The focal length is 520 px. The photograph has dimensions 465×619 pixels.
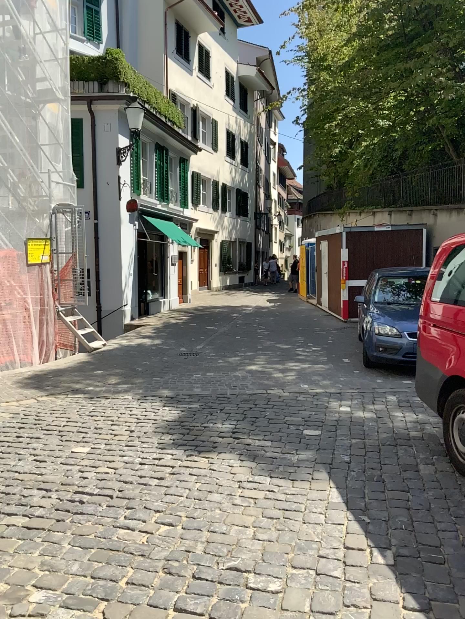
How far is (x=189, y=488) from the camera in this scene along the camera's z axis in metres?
3.60

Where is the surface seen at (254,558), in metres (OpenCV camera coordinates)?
(0.11, 1.33, 2.74)

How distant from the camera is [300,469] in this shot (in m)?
3.99

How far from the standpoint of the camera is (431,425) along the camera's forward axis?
490 centimetres

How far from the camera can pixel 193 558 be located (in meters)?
2.72

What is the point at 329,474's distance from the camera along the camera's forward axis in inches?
153

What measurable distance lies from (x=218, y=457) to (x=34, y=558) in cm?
178

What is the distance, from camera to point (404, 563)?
8.79 ft

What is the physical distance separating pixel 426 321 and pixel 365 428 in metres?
1.15

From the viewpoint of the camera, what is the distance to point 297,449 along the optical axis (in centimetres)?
438

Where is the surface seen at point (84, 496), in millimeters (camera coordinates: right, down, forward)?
(-988, 1250, 3438)

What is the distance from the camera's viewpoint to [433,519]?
315 cm

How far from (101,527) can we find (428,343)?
9.79ft

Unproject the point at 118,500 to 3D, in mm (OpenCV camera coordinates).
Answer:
(-748, 1259, 3375)

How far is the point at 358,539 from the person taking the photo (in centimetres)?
291
